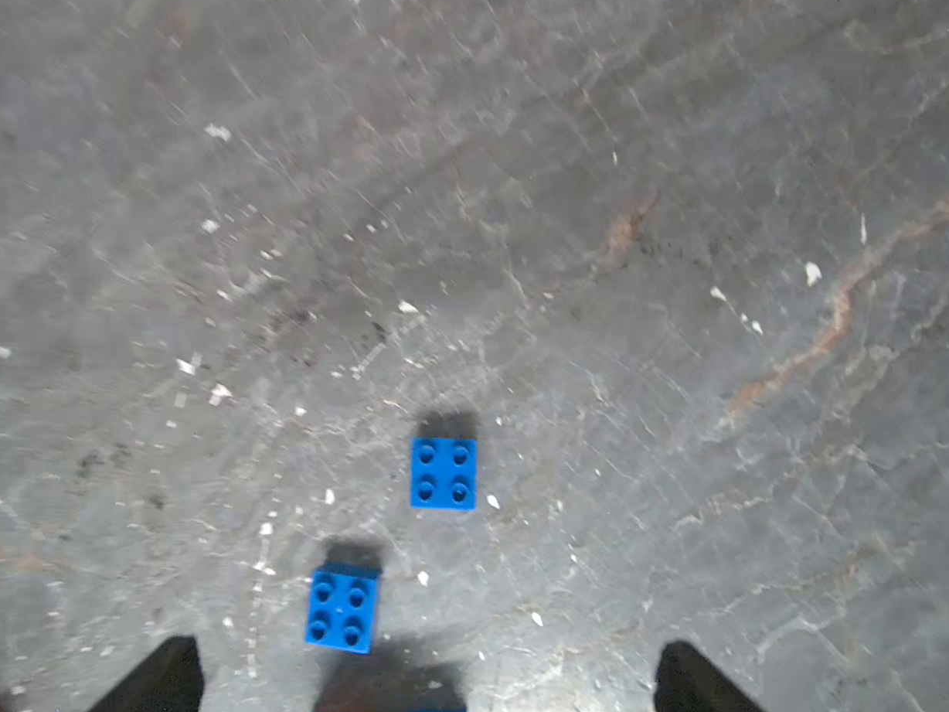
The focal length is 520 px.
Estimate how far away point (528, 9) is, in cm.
29.4
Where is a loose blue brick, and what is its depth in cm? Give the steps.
Location: (345, 608)
Opposite edges: (309, 602), (376, 611)
Size in the image = √((376 - 309)² + (611 - 602)²) = 68 px
True size ≈ 3.2 cm
Distance = focal length · true size / size in the image = 520 · 3.2 / 68 = 24.5 cm
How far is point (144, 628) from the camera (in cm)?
27.3
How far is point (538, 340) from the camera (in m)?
0.27
